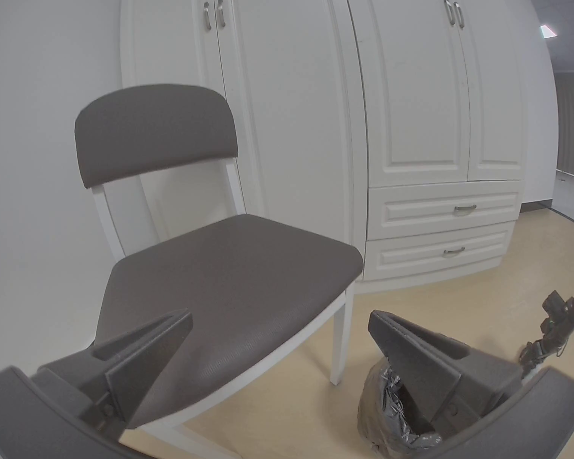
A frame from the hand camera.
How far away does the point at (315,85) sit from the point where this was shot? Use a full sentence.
Along the camera's viewing axis, the point at (315,85) is 46.1cm out.
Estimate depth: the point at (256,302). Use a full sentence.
Along the camera's viewing axis, the point at (256,302) is 21.6cm out.
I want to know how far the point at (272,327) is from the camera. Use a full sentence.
From the lens, the point at (272,327) is about 18.5cm away.
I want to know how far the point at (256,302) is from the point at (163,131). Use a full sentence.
From the point at (256,302) to the point at (163,131) it is 40.9cm.
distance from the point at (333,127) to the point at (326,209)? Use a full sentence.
The estimated distance from the point at (326,209) to the point at (333,127) is 25.0cm.
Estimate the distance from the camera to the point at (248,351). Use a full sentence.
The point at (248,351) has a depth from the camera of 16.4cm.
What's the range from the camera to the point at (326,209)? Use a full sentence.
The estimated depth of the point at (326,209) from the camera is 61.8cm.
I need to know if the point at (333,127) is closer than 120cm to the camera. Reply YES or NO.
YES.
